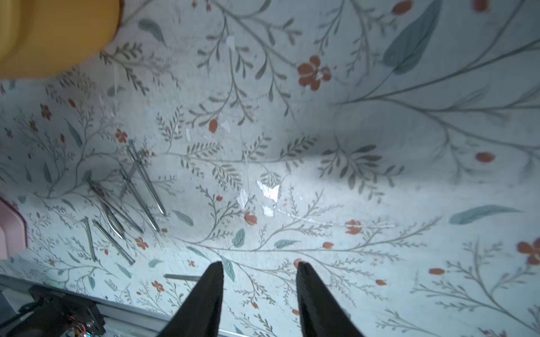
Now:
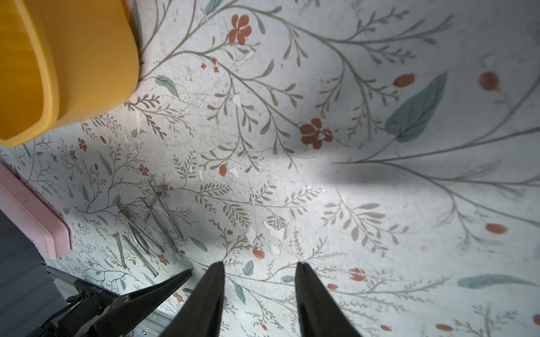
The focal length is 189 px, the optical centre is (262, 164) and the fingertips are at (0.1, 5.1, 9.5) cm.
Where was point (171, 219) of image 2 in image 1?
[152, 192]
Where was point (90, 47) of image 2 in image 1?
out of view
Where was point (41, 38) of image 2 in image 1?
out of view
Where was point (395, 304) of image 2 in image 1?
[390, 253]
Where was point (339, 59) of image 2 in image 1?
out of view
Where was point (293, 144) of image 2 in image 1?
[290, 88]
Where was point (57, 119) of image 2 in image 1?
[14, 46]
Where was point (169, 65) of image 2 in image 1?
[155, 6]
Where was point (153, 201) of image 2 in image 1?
[132, 172]
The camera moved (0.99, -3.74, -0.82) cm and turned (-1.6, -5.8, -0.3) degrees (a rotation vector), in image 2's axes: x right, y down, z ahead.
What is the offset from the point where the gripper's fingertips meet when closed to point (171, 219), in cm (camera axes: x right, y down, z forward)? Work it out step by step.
Match in image 1: (152, 192)
Lens distortion: small
Without the rotation = (152, 192) rotated by (1.6, 5.8, 0.3) degrees = (176, 185)
Shift in y = 185 - 219 = -34 px
Pixels from centre = 185 - 164 = 21 px
Depth = (focal length * move down - pixels from centre * move ahead) / shift = (189 * (-3.74) - 21 * (-0.82)) / (-34) = (-706.86 - (-17.22)) / (-34) = -689.64 / (-34) = 20.3 cm
Right of the camera ≈ -9.8 cm
Down from the camera ≈ 5.5 cm
Offset = (right, down, depth) - fingertips = (-9.8, 5.5, 20.3) - (0.1, 5.1, 9.5) = (-9.9, 0.4, 10.8) cm
Between the fingers? no
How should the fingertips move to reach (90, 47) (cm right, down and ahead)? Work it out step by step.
Match in image 1: out of view, so can't triangulate
Estimated depth ≈ 11.7 cm
Right of the camera ≈ -10.7 cm
Down from the camera ≈ -6.8 cm
Offset = (right, down, depth) - fingertips = (-10.7, -6.8, 11.7) - (0.1, 5.1, 9.5) = (-10.8, -11.9, 2.2) cm
Between the fingers? no
